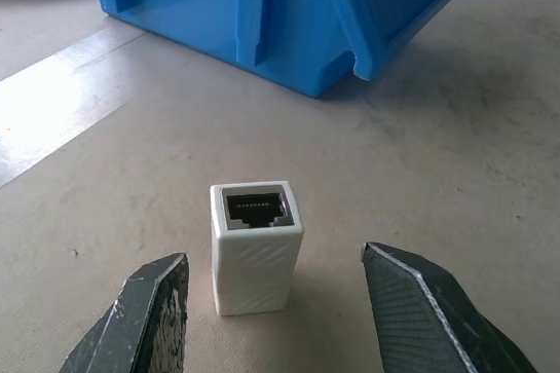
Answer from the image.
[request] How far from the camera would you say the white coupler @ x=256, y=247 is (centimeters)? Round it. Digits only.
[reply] 10
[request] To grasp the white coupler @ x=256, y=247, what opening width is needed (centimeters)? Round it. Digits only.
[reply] 2
